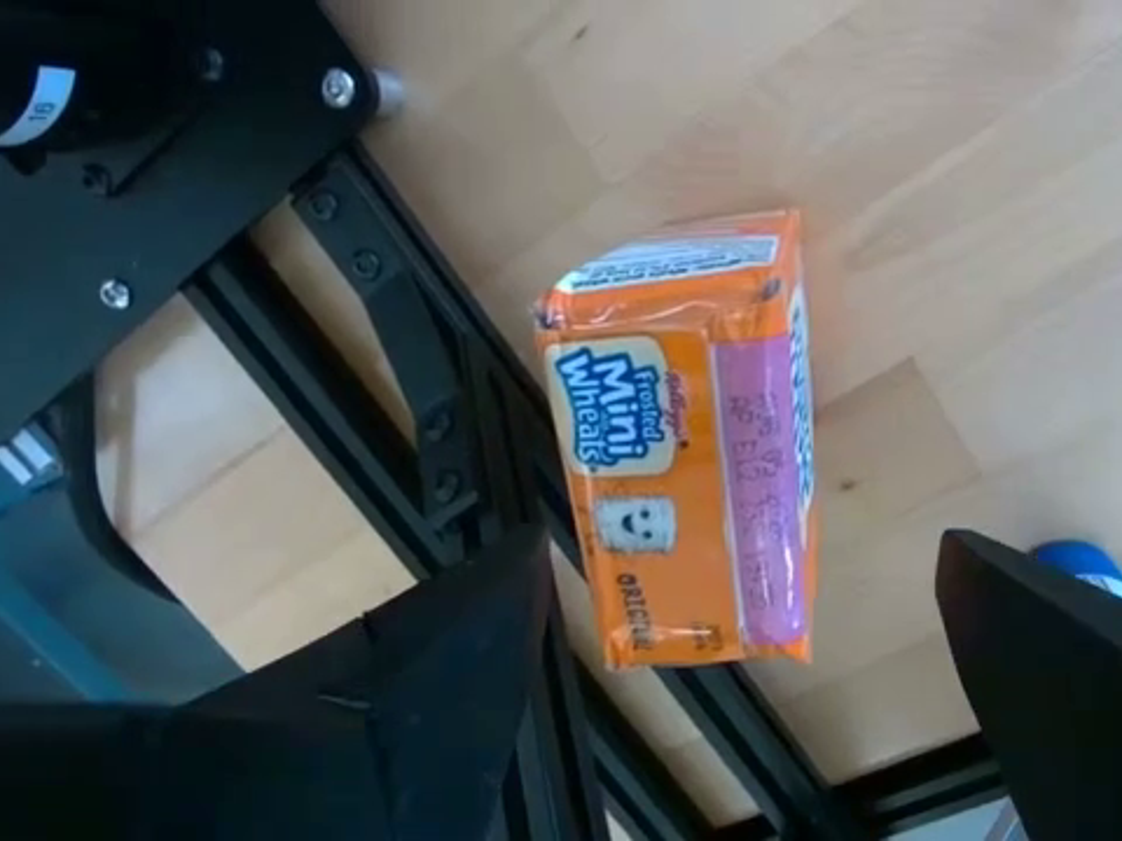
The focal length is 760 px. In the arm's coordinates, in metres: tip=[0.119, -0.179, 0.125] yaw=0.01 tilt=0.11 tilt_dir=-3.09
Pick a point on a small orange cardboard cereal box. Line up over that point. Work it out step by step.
Small orange cardboard cereal box: at (672, 323)
Where the gripper would land: (742, 524)
Gap right in the picture ≈ -0.011 m
Gap up in the picture ≈ 0.031 m
Picture right, in the arm's axes = (cos(yaw), sin(yaw)) = (cos(0.01), sin(0.01)) = (1.000, 0.010)
Picture up, in the arm's axes = (-sin(yaw), cos(yaw)) = (-0.010, 1.000)
Move = gap right × picture right + gap up × picture up = -0.011 × (1.000, 0.010) + 0.031 × (-0.010, 1.000) = (-0.011, 0.031) m
Target = tip + move = (0.119, -0.179) + (-0.011, 0.031) = (0.108, -0.148) m
Length of the move = √((-0.011)² + 0.031²) = 0.033 m
Already lined up (within 0.02 m)? 0.033 ≥ 0.02, so no
